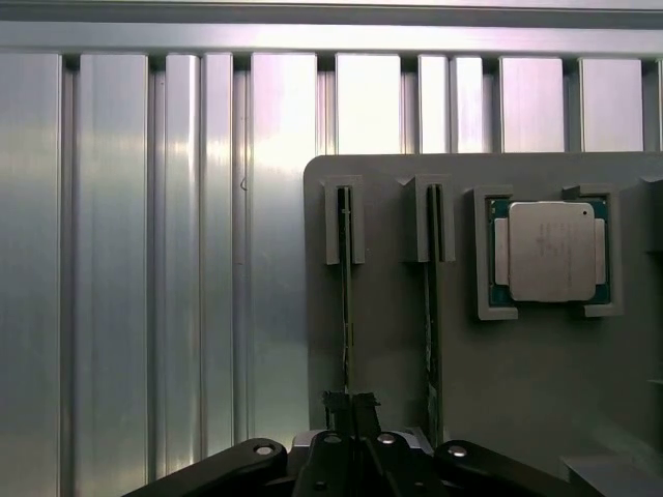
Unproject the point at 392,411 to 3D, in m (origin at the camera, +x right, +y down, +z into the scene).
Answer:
(0.027, 0.070, 0.180)

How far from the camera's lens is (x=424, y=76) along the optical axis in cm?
19.6

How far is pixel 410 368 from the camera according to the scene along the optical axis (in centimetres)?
18.1

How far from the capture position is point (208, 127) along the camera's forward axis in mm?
193

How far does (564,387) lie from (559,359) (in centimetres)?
1.3

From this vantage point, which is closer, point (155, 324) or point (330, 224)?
point (330, 224)

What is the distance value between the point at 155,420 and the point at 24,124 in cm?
15.1

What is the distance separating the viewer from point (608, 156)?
0.19 metres

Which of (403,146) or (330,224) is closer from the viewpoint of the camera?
(330,224)

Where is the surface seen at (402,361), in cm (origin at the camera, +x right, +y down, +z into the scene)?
(3.2, 4.8, 18.1)

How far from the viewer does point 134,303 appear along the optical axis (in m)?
0.19

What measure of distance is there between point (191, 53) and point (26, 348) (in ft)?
0.52

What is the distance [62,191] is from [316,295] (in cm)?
12.8

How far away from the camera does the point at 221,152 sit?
19.3 cm

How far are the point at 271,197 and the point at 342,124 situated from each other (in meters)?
0.05

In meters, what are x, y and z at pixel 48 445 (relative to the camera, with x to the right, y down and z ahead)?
(-0.130, 0.088, 0.185)

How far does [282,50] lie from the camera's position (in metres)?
0.20

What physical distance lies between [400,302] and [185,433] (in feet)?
0.38

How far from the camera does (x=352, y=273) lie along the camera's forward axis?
0.18 m

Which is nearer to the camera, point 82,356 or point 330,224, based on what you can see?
point 330,224

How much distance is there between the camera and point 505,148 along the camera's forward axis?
19.4 centimetres
